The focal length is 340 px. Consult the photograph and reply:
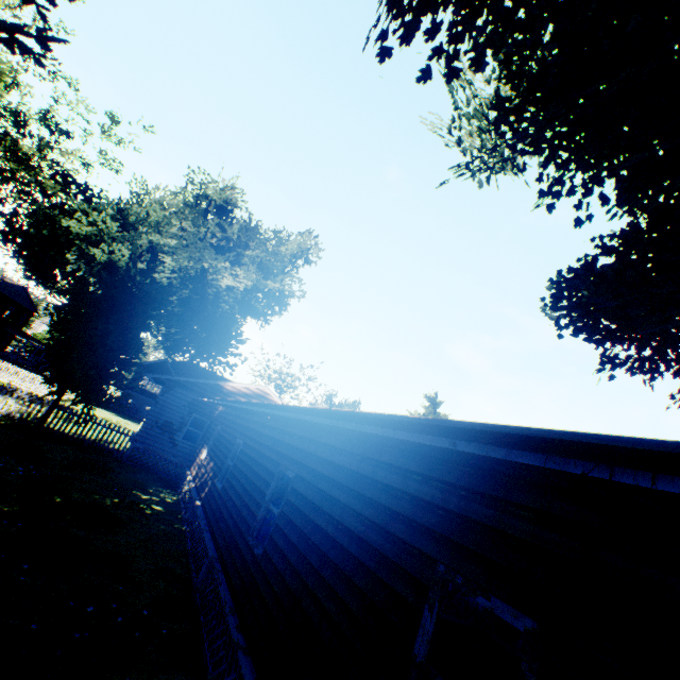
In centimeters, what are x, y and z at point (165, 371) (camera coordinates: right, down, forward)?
(-2423, 434, 4712)

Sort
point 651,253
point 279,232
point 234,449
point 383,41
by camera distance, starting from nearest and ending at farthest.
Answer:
point 383,41
point 234,449
point 651,253
point 279,232

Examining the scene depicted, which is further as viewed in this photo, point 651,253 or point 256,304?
point 256,304

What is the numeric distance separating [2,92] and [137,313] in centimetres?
1702

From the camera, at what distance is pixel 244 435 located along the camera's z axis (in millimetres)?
11500

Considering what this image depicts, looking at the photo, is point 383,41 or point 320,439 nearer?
point 383,41

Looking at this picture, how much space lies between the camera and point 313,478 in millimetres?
6086

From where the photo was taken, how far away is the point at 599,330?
51.0 ft

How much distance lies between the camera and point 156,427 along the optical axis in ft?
61.2

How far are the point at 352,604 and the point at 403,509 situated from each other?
121cm

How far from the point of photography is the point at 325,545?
4.84m

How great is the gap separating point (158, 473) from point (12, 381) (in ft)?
60.1

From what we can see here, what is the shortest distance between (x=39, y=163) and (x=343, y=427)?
42315 millimetres

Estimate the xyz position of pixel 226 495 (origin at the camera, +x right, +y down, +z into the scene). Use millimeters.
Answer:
(-3268, 4496, 9820)

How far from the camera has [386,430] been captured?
9.51ft

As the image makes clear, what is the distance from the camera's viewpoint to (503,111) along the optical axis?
5.95 meters

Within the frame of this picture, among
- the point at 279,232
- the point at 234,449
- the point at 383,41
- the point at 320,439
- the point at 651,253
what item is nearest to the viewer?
the point at 383,41

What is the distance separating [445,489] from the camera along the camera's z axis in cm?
362

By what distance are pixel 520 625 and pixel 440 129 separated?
63.1 ft

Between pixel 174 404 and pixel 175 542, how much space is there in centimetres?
978

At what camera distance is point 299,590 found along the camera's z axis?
484 cm

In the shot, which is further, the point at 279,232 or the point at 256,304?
the point at 279,232

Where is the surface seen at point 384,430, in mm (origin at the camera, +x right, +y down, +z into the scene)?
(379, 781, 2924)
